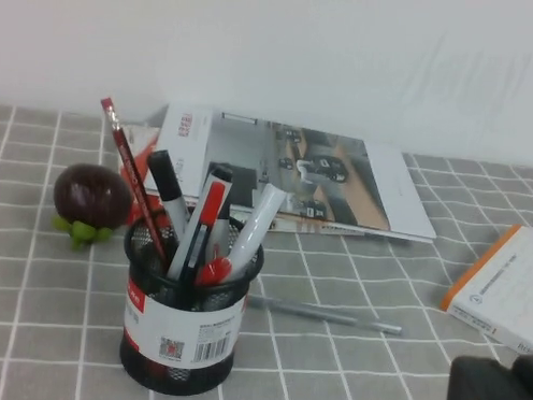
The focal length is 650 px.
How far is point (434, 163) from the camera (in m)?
0.834
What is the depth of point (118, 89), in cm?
75.8
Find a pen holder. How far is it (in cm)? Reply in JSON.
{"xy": [181, 328], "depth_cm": 41.3}
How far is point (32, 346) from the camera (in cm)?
46.2
